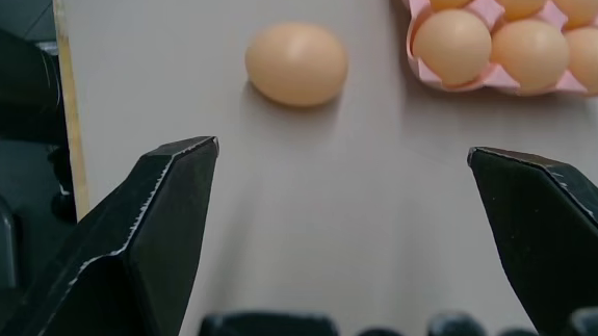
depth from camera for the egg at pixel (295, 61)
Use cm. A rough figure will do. 18 centimeters
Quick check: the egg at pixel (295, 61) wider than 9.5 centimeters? No
